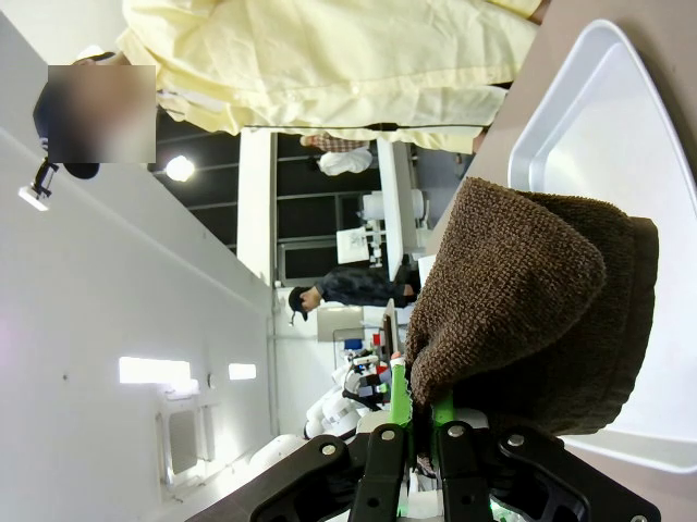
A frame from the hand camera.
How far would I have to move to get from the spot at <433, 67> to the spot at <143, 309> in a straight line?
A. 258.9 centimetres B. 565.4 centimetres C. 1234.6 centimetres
A
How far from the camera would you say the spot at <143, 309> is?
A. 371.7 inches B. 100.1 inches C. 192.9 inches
B
